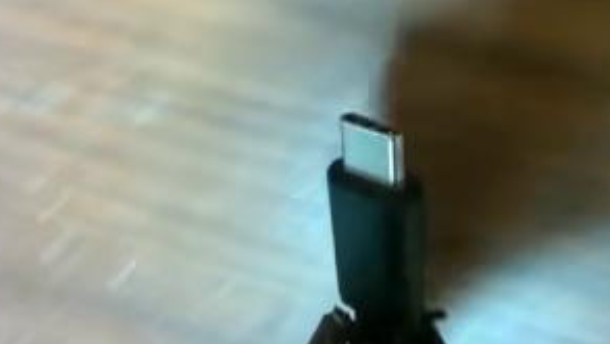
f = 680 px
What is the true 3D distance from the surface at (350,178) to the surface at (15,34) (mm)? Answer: Looks like 54 mm.
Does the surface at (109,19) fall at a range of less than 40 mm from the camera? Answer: No.
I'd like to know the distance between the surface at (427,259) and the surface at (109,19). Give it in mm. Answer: roughly 56 mm
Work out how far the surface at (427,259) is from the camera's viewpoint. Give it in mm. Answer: Depth: 100 mm.
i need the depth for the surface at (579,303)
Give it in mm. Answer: Roughly 94 mm.
